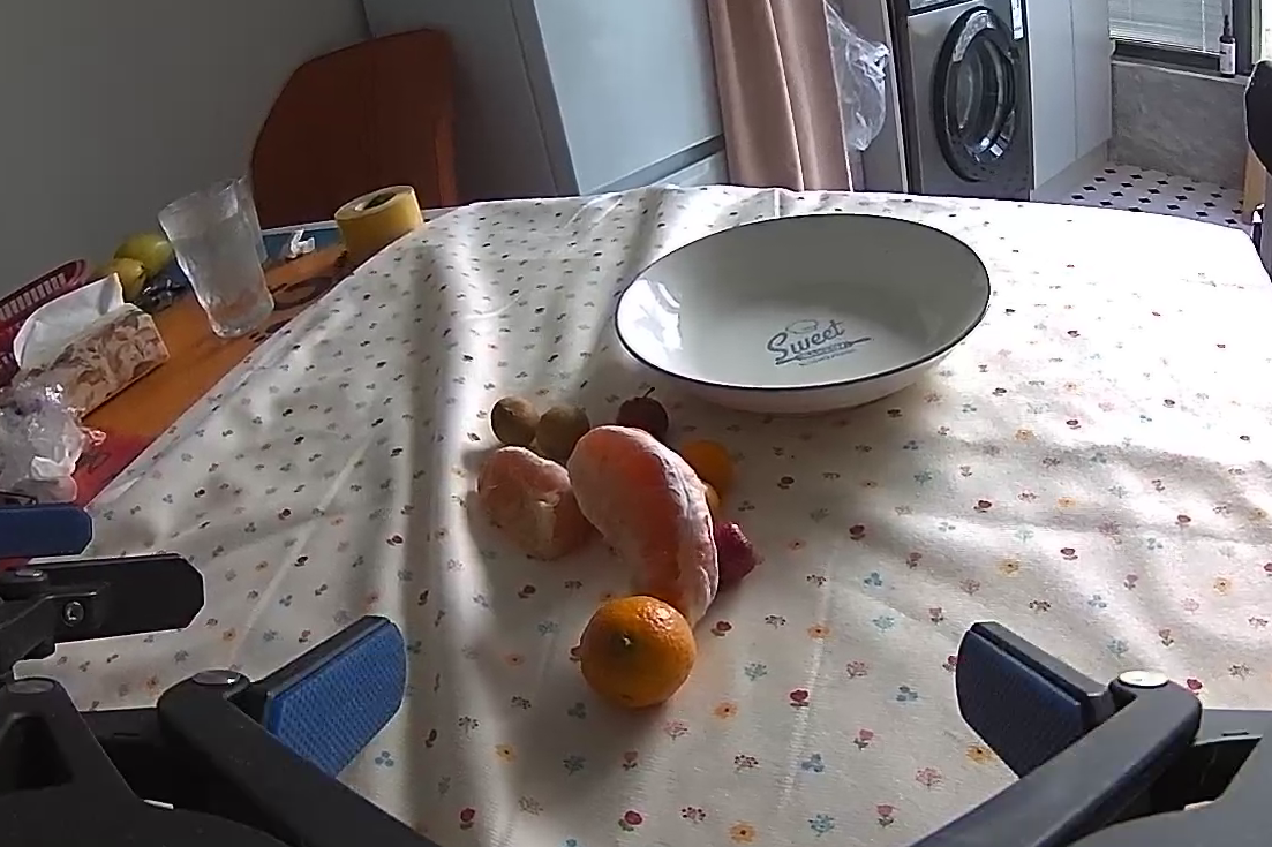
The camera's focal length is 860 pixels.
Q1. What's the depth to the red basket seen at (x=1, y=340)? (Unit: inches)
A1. Around 25in

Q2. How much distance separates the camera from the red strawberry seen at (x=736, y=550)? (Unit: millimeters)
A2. Around 338mm

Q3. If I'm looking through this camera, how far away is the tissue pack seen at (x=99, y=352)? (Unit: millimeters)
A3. Around 627mm

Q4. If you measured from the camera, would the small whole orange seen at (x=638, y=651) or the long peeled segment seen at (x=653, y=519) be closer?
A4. The small whole orange

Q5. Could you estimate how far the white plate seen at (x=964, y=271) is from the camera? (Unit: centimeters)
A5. Around 46cm

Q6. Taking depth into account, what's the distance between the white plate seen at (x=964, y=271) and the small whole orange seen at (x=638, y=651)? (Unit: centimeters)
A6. Around 30cm

